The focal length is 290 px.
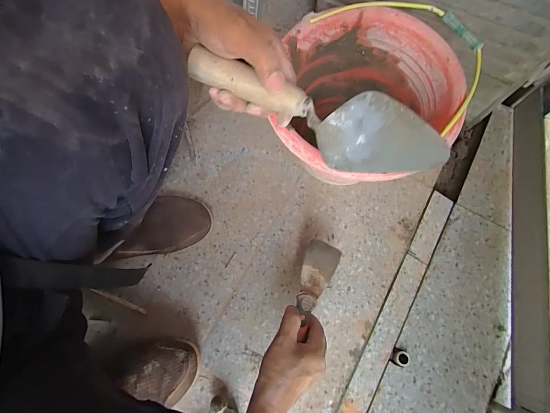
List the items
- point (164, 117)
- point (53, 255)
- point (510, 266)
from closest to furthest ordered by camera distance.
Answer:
point (164, 117) < point (53, 255) < point (510, 266)

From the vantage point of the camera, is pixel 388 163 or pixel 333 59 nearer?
pixel 388 163

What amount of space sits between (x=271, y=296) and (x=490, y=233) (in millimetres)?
445

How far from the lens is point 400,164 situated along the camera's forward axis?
0.999 ft

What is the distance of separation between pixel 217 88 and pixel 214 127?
0.326m

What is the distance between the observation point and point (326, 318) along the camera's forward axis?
1.694 ft

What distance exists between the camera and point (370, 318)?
51.8cm

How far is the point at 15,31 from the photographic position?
14.4 centimetres

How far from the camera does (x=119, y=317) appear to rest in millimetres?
510

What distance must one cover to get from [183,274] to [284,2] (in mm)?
682

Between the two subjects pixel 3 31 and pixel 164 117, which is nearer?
pixel 3 31

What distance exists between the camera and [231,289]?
0.527 metres

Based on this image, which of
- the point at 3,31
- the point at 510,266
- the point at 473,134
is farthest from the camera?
the point at 473,134

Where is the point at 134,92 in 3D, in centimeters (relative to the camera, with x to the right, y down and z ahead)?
(-8.9, -7.2, 18.5)

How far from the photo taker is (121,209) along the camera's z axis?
279 millimetres

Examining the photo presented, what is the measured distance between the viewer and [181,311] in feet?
1.692

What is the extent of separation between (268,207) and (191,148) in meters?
0.201

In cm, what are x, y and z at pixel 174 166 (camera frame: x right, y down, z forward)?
(-20.3, -8.0, 58.9)

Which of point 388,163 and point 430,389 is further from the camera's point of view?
point 430,389

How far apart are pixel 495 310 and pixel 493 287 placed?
4.1 cm

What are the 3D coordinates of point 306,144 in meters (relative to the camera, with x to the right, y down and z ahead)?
(0.043, -0.085, 0.400)

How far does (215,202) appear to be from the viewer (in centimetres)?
56.9

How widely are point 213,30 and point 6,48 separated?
164 millimetres
